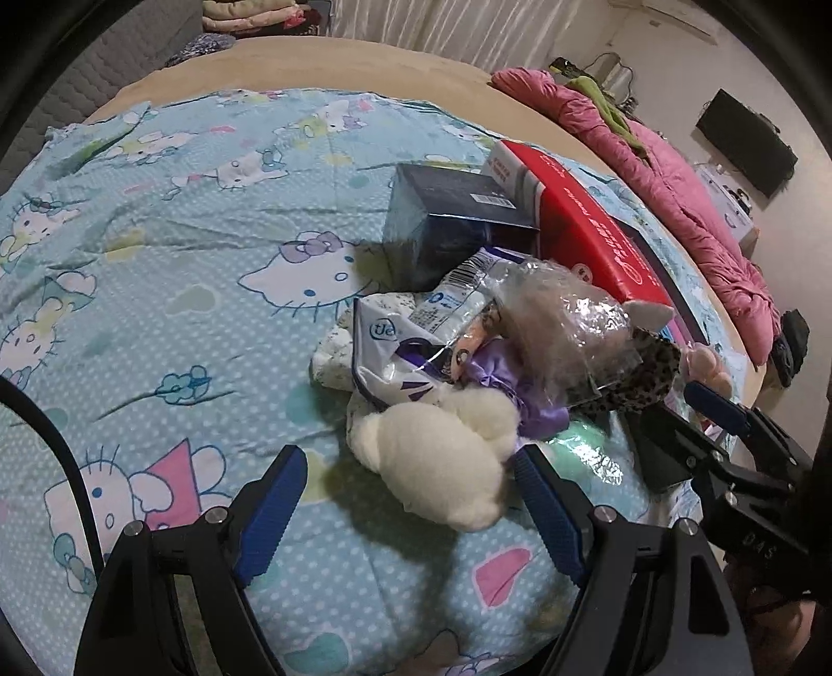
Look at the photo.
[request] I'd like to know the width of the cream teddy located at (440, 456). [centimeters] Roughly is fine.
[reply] approximately 6 centimeters
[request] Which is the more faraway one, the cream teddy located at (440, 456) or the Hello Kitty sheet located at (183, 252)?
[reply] the Hello Kitty sheet
